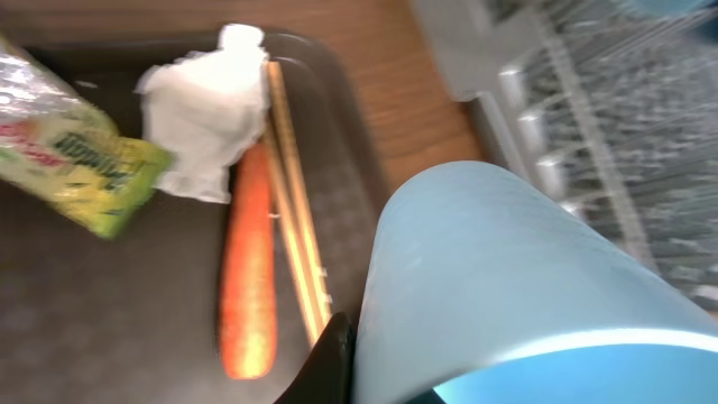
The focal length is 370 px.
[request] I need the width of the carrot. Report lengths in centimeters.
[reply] I'd put it at 2.8 centimeters.
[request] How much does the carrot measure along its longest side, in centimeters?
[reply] Probably 13.2 centimeters.
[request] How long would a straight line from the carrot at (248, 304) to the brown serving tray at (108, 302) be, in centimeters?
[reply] They're about 7.3 centimeters apart.
